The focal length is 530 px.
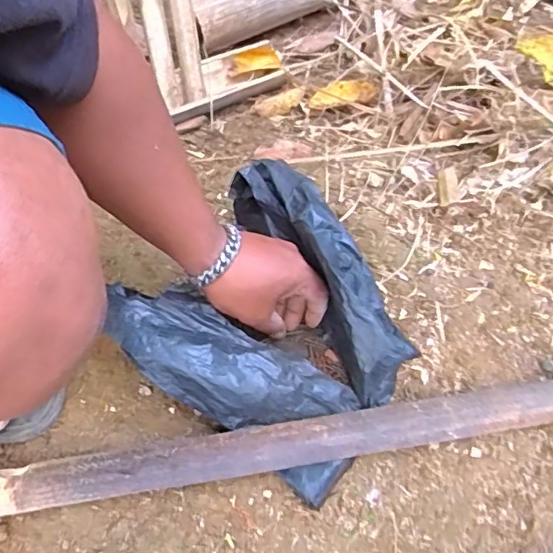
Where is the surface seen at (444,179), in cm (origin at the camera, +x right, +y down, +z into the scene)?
(20.1, -11.7, 64.2)

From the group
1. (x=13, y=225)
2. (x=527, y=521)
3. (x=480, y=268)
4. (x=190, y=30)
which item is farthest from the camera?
(x=190, y=30)

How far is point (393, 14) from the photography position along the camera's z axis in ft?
2.649

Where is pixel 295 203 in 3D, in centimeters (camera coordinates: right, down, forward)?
(1.8, -6.9, 50.7)

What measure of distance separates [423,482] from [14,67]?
416mm

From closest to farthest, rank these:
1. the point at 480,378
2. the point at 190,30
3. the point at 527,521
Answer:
the point at 527,521 → the point at 480,378 → the point at 190,30

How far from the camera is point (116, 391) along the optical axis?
1.666 feet

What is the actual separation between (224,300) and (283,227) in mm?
117

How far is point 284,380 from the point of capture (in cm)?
45.0

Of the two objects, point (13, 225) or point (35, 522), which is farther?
point (35, 522)

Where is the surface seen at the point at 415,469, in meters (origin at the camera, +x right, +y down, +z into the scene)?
(0.119, 0.164, 0.455)

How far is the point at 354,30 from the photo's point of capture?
818mm

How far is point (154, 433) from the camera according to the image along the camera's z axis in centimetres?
47.5

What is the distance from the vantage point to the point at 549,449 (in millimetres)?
461

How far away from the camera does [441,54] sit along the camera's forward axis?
74.3cm

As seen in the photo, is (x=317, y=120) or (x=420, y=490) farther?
(x=317, y=120)

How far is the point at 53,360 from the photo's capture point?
0.210 meters

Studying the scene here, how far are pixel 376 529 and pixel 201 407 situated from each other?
17.2 cm

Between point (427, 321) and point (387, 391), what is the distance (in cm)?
9.5

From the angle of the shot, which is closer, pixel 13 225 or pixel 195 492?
pixel 13 225

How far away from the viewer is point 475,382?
0.493m

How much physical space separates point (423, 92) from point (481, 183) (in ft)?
0.543

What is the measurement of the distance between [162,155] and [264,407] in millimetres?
220
